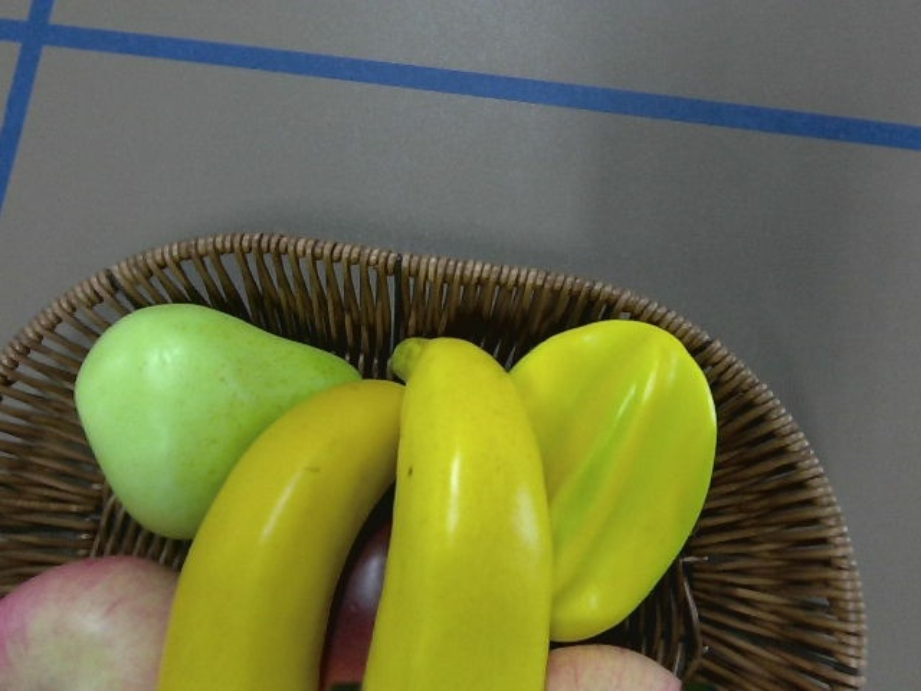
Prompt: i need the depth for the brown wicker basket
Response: 23 cm.

